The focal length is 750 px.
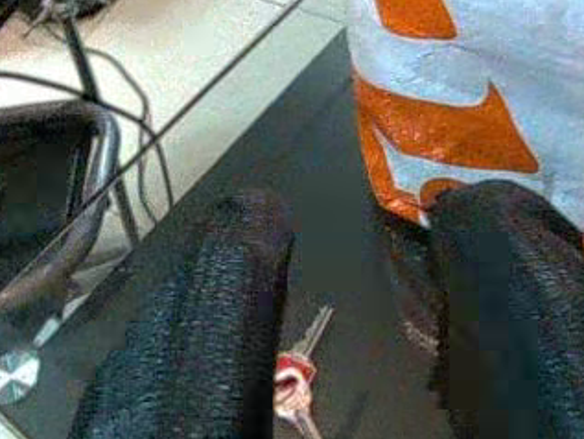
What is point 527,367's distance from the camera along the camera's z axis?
0.221 ft

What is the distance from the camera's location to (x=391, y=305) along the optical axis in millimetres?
375

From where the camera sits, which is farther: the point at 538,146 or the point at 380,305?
the point at 380,305

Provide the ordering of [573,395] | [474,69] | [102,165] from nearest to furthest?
[573,395]
[474,69]
[102,165]

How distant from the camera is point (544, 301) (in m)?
0.071

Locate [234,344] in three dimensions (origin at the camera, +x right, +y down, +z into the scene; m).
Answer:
(-0.005, 0.011, 0.069)

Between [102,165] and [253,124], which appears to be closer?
[253,124]

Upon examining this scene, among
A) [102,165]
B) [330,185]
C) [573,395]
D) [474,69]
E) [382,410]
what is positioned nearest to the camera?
[573,395]

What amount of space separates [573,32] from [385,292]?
177 mm

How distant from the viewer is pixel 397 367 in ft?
1.168

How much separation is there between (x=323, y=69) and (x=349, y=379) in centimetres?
21.6

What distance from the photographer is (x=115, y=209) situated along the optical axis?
462 millimetres

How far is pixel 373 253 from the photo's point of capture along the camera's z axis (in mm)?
395

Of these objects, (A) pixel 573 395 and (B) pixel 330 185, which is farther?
(B) pixel 330 185

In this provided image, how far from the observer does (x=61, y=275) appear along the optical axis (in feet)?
1.435

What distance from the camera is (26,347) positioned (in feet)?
1.351

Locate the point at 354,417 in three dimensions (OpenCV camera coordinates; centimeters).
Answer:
(2.8, 8.9, 34.7)

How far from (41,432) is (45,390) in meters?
0.023

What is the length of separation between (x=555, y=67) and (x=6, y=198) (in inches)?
22.95

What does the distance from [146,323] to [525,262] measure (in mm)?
38

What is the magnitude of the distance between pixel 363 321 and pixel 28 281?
7.93 inches

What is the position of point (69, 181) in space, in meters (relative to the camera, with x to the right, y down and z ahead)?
(-0.214, -0.037, 0.714)

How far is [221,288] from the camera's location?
2.87 inches
